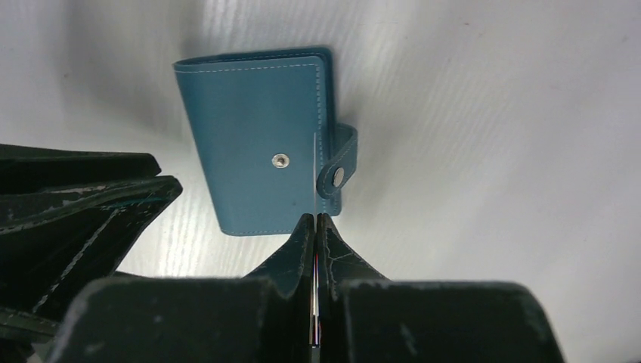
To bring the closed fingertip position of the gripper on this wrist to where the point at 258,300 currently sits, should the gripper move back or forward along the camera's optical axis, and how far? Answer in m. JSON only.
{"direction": "back", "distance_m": 0.116}

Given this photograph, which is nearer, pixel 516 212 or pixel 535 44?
pixel 535 44

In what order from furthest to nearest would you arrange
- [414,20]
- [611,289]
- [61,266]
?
1. [611,289]
2. [414,20]
3. [61,266]

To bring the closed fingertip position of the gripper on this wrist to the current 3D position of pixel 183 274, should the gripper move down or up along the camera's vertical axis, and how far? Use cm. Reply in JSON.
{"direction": "down", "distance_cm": 5.5}

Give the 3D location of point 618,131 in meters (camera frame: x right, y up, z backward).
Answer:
(0.167, 0.029, -0.180)

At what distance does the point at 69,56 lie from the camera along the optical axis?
0.169 m

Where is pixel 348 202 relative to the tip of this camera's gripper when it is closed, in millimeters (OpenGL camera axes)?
(20, 4, -62)

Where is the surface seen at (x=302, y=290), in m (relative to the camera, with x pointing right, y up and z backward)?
(-0.003, -0.022, -0.067)

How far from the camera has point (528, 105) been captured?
174 mm

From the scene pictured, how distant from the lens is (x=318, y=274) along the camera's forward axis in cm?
8.3

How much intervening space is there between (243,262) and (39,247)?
0.136 metres

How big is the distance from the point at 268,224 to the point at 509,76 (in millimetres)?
156

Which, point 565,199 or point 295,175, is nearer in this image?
point 295,175

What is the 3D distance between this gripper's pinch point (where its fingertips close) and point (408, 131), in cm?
7.8

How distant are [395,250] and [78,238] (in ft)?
0.610

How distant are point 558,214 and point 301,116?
0.592 feet

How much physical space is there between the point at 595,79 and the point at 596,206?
0.088m

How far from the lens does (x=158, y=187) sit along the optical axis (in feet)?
0.524

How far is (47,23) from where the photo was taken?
16.1cm

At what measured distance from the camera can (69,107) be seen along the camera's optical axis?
0.184 m

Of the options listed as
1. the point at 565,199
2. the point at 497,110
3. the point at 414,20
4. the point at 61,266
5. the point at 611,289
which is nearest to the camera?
the point at 61,266

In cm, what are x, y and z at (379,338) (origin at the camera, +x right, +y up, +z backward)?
(0.6, -1.5, -3.0)

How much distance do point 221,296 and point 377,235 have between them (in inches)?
7.94

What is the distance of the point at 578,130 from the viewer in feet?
0.592

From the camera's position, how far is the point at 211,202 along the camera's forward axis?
21.6cm

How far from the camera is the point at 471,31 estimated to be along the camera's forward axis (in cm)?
15.6

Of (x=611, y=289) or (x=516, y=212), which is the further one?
(x=611, y=289)
